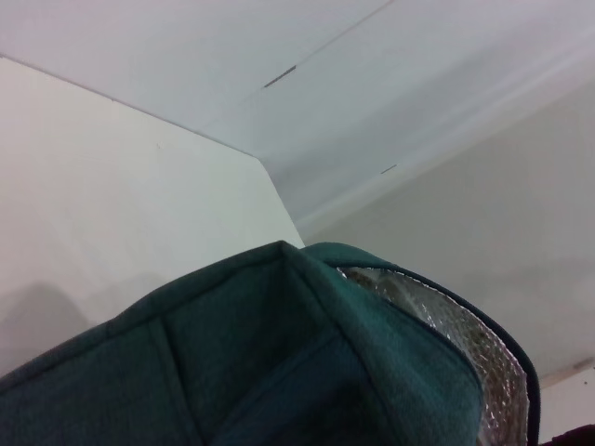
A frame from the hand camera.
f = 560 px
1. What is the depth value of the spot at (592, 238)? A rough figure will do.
1.4 m.
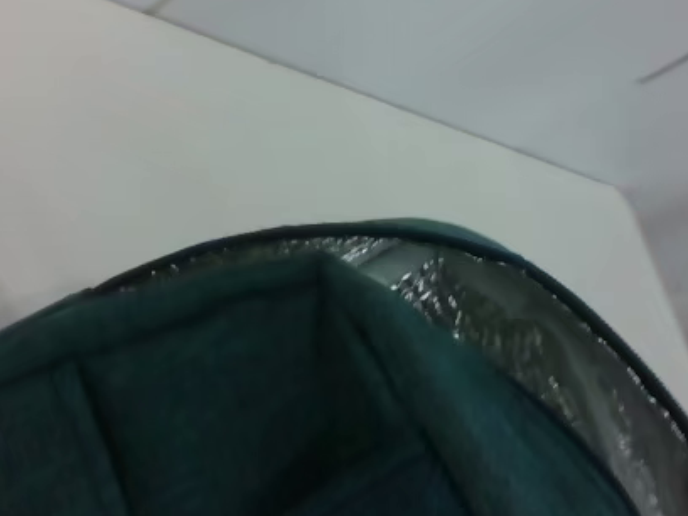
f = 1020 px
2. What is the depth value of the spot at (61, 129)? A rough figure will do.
0.4 m.
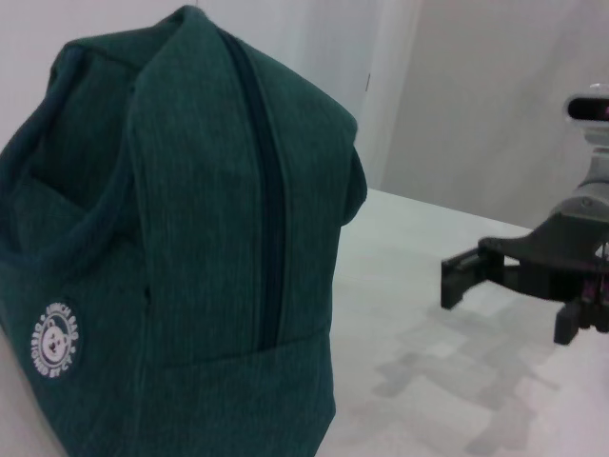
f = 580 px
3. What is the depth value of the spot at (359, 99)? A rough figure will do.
1.3 m.
